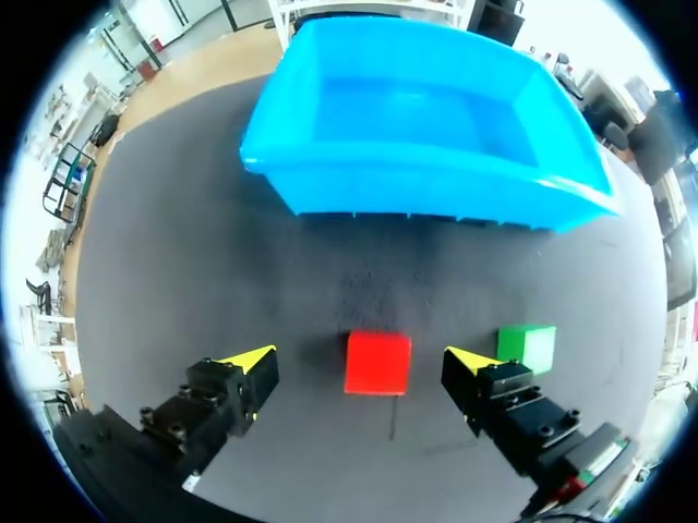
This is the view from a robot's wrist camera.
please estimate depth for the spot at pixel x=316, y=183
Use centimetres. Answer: Close to 10.2 centimetres.
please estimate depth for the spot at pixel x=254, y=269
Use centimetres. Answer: Close to 14.0 centimetres.
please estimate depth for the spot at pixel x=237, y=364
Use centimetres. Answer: Close to 8.0 centimetres.
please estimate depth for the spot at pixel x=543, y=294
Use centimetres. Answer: Close to 13.2 centimetres.
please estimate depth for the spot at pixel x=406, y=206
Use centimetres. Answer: Close to 12.8 centimetres.
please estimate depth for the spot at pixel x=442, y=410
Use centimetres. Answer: Close to 12.0 centimetres.
